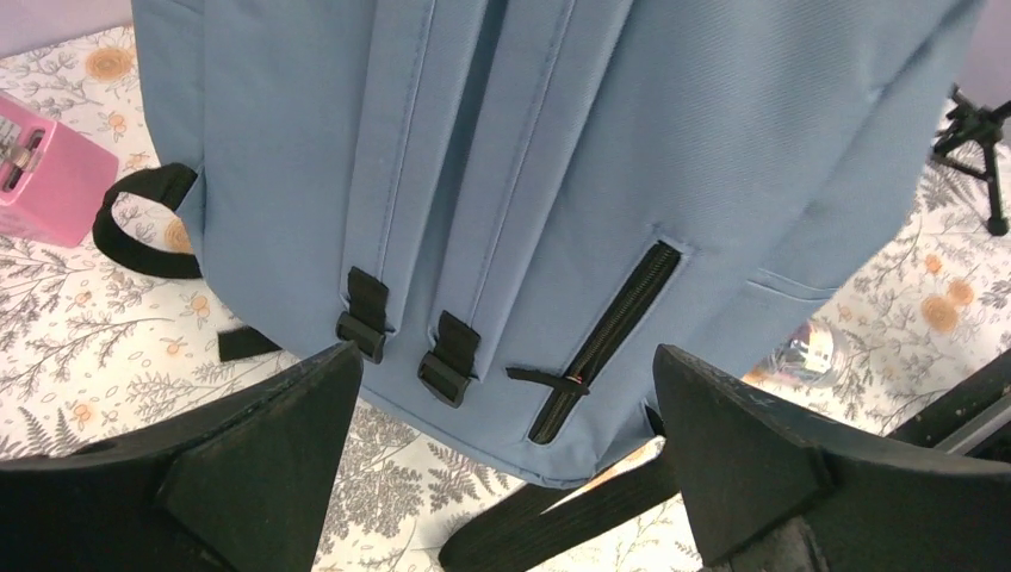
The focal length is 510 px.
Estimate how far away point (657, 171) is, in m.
0.189
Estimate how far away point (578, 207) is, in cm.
21.2
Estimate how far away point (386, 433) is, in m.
0.426
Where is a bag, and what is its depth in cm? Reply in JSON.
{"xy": [528, 187], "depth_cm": 20.6}
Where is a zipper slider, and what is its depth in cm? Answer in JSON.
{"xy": [566, 384], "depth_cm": 25.8}
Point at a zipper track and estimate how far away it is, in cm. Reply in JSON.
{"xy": [651, 274], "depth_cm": 21.1}
